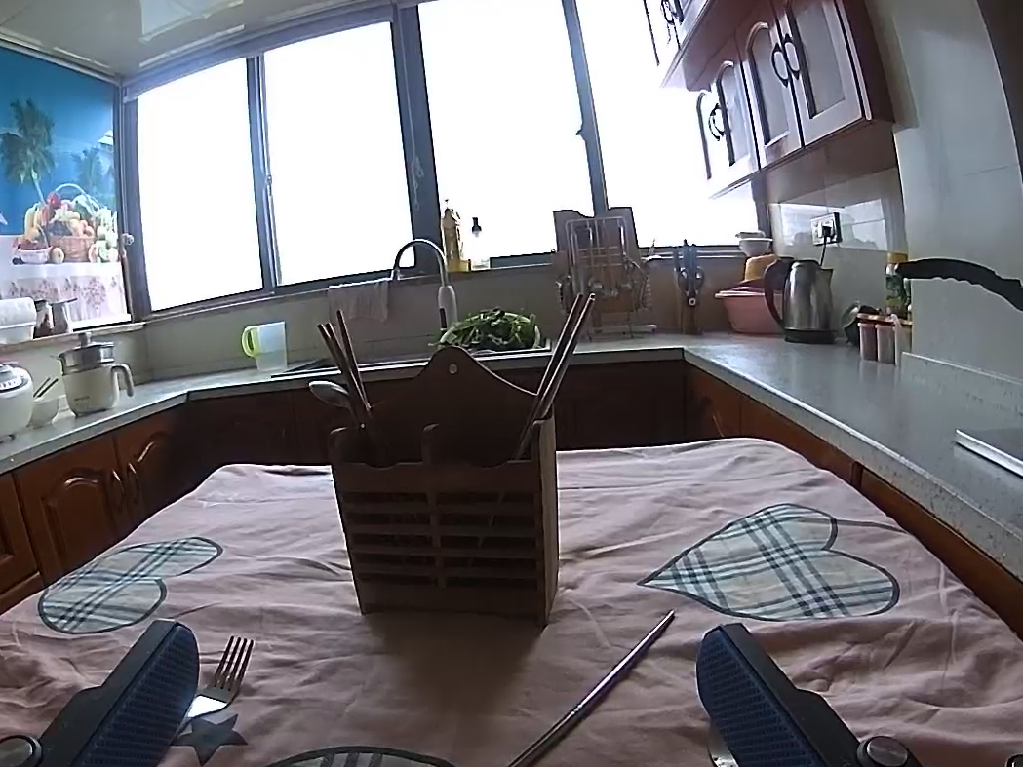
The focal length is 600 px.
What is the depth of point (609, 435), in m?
1.51
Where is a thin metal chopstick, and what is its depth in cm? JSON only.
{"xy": [579, 711], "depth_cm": 29.1}
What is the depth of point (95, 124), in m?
2.02
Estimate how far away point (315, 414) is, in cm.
164.0
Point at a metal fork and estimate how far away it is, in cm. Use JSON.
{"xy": [216, 694], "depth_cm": 33.6}
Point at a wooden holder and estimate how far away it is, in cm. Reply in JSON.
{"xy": [444, 531], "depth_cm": 39.8}
